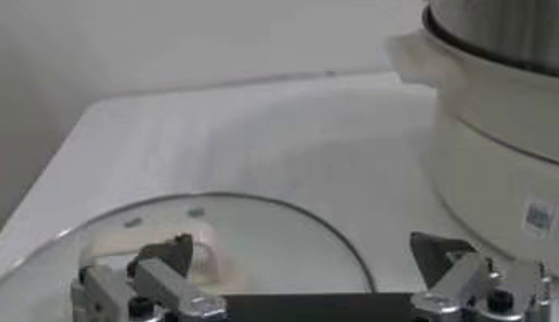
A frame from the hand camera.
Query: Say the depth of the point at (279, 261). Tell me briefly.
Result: 403 millimeters.
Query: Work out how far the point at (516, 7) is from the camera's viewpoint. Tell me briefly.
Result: Roughly 297 millimeters from the viewpoint.
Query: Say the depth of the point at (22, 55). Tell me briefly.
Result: The point at (22, 55) sits about 697 millimeters away.
